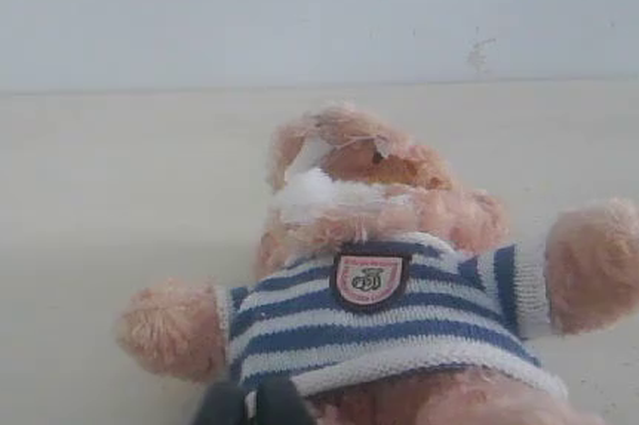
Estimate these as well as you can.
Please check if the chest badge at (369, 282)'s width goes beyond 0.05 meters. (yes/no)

No.

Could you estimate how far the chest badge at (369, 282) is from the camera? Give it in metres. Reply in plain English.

The distance between the lens and the chest badge at (369, 282) is 0.290 meters.

